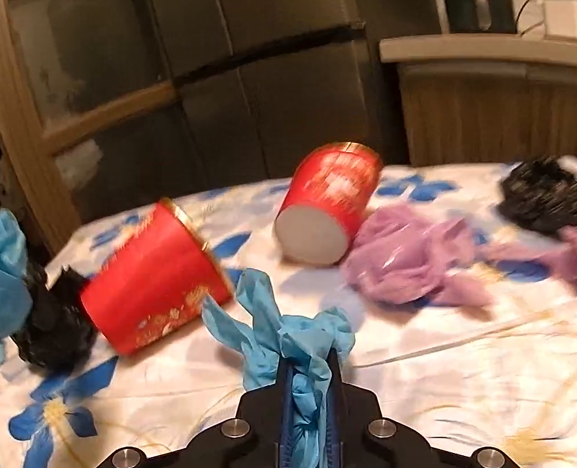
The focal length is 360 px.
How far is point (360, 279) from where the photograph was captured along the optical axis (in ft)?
0.663

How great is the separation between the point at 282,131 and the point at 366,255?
2.587 ft

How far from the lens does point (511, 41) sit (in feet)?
1.786

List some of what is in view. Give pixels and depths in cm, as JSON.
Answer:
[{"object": "cups", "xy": [155, 281], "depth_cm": 19.4}]

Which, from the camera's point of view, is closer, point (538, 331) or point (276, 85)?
point (538, 331)

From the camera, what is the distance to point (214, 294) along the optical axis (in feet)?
0.697

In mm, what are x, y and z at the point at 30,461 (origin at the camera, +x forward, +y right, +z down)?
(135, -159, 129)

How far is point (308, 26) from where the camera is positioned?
2.324 ft

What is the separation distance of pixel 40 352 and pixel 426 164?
0.891 meters

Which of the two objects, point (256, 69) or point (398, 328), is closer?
point (398, 328)

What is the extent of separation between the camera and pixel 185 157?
1325 mm

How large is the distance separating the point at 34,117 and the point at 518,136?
1300 millimetres

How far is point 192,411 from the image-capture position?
0.525 ft

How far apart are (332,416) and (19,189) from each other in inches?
45.48

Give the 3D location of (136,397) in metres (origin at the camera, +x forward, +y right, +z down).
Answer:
(0.175, -0.090, 0.092)

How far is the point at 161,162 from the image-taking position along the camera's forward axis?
4.201 feet

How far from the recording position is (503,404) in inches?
4.70

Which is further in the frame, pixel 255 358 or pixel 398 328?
pixel 398 328
